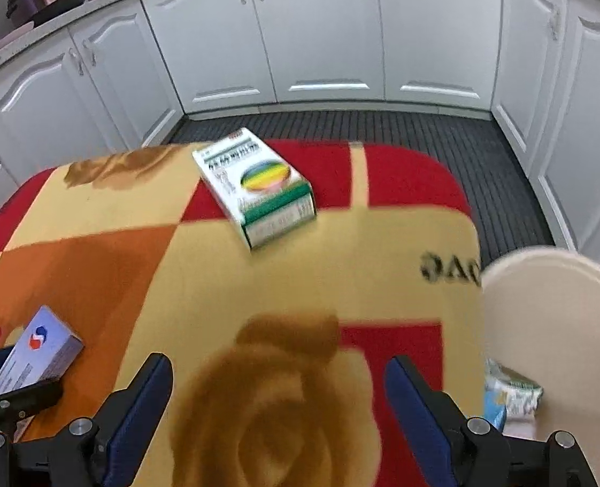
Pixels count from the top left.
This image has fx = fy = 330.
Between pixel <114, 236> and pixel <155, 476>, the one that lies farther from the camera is pixel <114, 236>.
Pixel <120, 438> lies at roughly 6.2 cm from the camera.
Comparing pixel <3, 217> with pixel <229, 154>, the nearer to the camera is pixel <229, 154>.
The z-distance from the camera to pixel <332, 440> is 13.1 cm.
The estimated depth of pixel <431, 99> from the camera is 119.3 cm.
